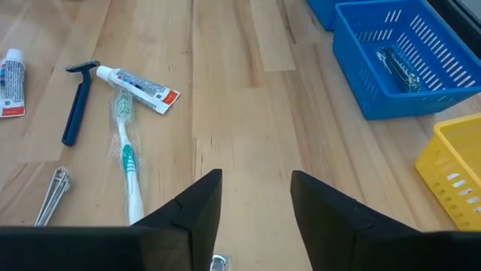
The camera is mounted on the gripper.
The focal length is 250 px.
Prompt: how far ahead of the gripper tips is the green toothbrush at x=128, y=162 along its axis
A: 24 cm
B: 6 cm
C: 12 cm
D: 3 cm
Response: C

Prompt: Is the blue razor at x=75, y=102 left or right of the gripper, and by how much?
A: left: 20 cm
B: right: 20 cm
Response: A

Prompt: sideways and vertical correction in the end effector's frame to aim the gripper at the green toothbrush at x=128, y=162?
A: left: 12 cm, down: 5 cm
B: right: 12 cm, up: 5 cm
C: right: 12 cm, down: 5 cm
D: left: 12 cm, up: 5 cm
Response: A

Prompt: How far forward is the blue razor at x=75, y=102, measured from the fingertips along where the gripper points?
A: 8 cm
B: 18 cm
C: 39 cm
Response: B

